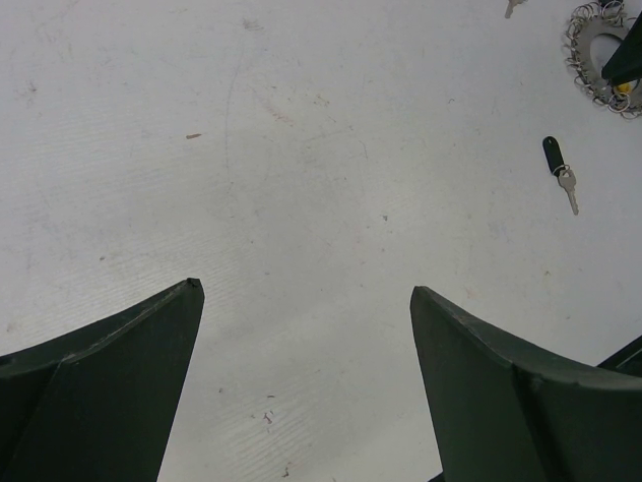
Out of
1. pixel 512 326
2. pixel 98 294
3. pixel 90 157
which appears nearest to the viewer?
pixel 98 294

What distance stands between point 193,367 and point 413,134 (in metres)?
0.298

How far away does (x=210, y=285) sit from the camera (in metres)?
0.315

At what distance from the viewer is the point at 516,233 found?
0.416m

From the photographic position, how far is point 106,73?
328mm

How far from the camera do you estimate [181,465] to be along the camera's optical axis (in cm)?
28.1

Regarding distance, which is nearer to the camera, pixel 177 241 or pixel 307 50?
pixel 177 241

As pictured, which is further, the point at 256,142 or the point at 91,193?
the point at 256,142

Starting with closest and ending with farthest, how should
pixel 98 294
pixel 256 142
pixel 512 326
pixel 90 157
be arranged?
1. pixel 98 294
2. pixel 90 157
3. pixel 256 142
4. pixel 512 326

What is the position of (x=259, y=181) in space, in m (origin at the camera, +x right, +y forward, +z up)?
(-0.053, 0.346, 0.051)

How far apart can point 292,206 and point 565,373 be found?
29.1cm

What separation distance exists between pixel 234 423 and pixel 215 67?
0.301 meters

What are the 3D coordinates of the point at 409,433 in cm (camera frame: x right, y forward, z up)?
(7.5, 33.5, -16.3)

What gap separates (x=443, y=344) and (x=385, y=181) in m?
0.288

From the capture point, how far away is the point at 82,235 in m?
0.296

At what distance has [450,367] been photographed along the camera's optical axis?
0.340 feet

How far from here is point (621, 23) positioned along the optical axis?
1.789 ft

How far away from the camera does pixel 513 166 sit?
0.435m

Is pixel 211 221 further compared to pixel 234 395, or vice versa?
pixel 211 221

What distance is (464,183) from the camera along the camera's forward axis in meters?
0.410

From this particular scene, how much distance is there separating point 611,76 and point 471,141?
205mm

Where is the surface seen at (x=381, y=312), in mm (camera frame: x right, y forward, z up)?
(53, 352, -63)

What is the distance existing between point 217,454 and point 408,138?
1.073 ft
